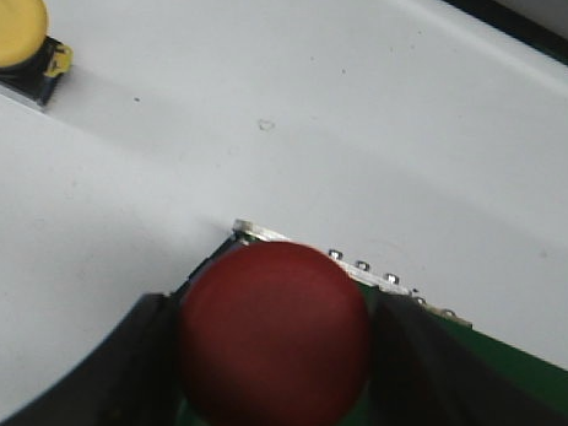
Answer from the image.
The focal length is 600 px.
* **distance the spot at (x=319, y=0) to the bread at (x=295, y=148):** no bread in this image
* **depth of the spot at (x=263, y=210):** 0.32 m
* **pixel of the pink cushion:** not found
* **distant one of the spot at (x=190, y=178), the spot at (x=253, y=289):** the spot at (x=190, y=178)
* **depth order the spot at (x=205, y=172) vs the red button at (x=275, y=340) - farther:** the spot at (x=205, y=172)
